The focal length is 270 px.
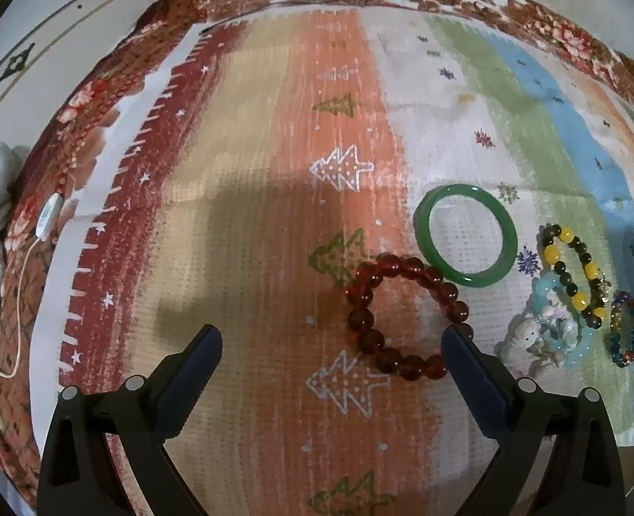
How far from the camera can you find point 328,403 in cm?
12.3

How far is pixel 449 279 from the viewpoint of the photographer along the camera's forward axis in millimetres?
148

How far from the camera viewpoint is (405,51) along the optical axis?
252 millimetres

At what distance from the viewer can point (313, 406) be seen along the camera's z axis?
12.2 cm

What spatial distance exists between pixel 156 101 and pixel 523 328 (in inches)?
16.46

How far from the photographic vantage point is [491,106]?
0.687 ft

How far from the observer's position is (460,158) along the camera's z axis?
0.181 metres

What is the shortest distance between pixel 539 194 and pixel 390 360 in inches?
7.40

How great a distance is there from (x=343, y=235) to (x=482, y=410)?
0.121 metres

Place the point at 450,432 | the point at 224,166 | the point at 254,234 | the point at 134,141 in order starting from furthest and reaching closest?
the point at 134,141
the point at 224,166
the point at 254,234
the point at 450,432

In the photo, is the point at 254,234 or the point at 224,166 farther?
the point at 224,166

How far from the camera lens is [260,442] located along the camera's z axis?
11.5 centimetres

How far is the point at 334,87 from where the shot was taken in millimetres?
220

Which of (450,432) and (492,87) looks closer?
(450,432)

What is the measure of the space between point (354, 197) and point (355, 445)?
14.6 cm

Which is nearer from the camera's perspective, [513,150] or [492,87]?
[513,150]

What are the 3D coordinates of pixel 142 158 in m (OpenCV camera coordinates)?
(-0.168, -0.094, 0.208)

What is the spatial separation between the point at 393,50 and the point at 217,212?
0.287m

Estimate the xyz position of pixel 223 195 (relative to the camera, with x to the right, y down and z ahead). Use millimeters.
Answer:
(-66, -44, 181)

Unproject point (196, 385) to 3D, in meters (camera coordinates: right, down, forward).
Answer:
(-0.044, 0.046, 0.083)

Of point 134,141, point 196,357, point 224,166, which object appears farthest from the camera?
point 134,141

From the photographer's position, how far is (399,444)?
11.0 centimetres

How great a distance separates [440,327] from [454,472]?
87 mm
